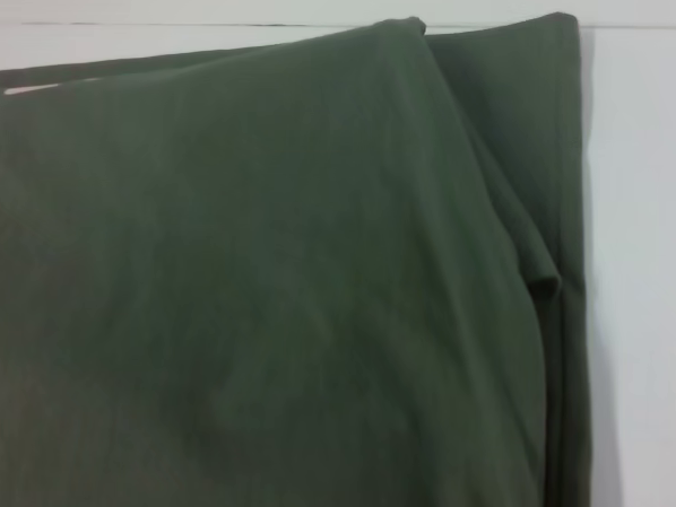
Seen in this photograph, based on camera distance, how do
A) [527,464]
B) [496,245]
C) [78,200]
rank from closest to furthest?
[527,464] < [496,245] < [78,200]

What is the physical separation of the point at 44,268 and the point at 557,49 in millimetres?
236

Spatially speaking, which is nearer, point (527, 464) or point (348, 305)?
point (527, 464)

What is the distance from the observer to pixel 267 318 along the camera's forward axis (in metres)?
0.254

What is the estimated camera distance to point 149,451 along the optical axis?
23.6cm

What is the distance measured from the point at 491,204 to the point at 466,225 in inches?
0.51

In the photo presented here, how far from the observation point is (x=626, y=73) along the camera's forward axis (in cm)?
27.9

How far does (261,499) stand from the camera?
0.718 ft

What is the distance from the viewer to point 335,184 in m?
0.280

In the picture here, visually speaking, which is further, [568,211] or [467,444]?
[568,211]

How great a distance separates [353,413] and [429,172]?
0.330 ft

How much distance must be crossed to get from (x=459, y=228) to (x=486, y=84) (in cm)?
7.7

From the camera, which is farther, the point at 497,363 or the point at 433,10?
the point at 433,10

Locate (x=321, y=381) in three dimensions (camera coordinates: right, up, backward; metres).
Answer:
(-0.006, -0.044, -0.236)

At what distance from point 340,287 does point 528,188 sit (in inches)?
3.20

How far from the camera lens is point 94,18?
1.255 feet

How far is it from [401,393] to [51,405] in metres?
0.129

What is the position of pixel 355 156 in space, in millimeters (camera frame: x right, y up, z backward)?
(7, 41, -285)

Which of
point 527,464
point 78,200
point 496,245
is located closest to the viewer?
point 527,464

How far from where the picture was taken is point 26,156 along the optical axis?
0.332m

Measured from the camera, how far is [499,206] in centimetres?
25.6

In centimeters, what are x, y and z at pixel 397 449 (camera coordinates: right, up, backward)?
(1.9, -6.3, -21.8)

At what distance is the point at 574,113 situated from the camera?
274mm
